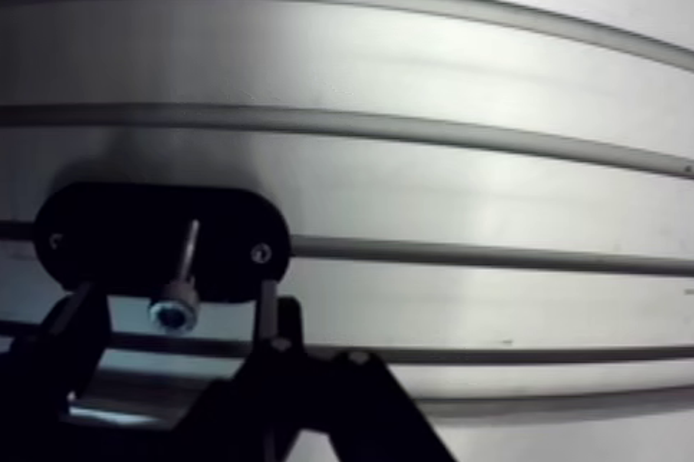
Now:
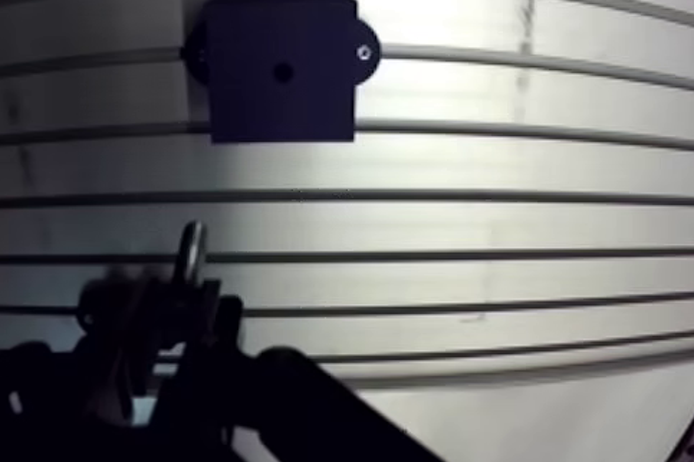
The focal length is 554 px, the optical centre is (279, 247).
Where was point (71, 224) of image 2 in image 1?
[61, 42]
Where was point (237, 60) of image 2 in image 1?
out of view
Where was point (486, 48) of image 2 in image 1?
out of view
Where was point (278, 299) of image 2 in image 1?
[437, 226]
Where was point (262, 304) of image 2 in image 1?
[407, 236]
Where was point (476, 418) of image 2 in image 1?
[667, 461]
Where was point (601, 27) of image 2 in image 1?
out of view
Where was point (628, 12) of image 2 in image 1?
out of view
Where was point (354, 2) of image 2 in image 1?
out of view
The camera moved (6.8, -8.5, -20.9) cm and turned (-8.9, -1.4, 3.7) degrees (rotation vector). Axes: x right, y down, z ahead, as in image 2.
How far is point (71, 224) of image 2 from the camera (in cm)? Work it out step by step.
Same point in image 1: (61, 42)
Lens distortion: too large to triangulate
Depth: about 38.7 cm
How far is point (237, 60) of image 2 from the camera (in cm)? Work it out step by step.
Same point in image 1: out of view, so can't triangulate
Depth: about 26.1 cm
